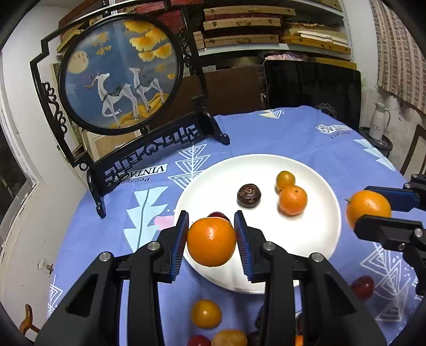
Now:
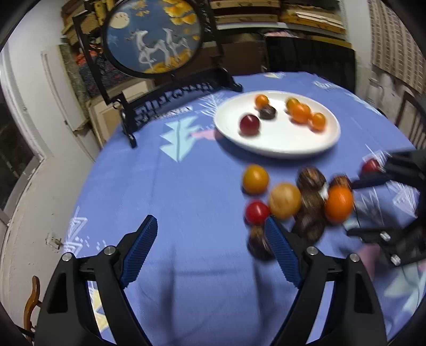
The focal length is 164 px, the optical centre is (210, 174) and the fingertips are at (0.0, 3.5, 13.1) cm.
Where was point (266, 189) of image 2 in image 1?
[217, 324]
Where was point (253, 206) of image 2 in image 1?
[195, 343]
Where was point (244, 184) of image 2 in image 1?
[192, 317]
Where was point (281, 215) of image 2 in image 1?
out of view
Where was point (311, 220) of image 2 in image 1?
out of view
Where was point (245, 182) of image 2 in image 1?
[193, 316]
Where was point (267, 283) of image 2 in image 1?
out of view
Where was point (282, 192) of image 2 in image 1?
[225, 344]
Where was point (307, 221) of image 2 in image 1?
out of view
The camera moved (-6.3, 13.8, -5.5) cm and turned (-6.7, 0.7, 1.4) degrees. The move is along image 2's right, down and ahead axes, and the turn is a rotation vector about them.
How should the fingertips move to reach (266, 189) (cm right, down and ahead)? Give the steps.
Same point in image 1: (217, 324)
Lens distortion: too large to triangulate
Depth ≈ 20.2 cm
Right of the camera ≈ 7.2 cm
Down from the camera ≈ 1.9 cm
From the fingertips = (right, down, depth) − fingertips = (7.2, 1.9, 20.2) − (0.0, 3.5, 13.1) = (7.2, -1.6, 7.1) cm
Between the fingers? no
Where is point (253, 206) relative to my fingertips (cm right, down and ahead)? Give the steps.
Same point in image 1: (195, 343)
Lens distortion: too large to triangulate
Depth ≈ 17.6 cm
Right of the camera ≈ 4.8 cm
Down from the camera ≈ 3.6 cm
From the fingertips = (right, down, depth) − fingertips = (4.8, 3.6, 17.6) − (0.0, 3.5, 13.1) = (4.8, 0.1, 4.5) cm
Between the fingers? no
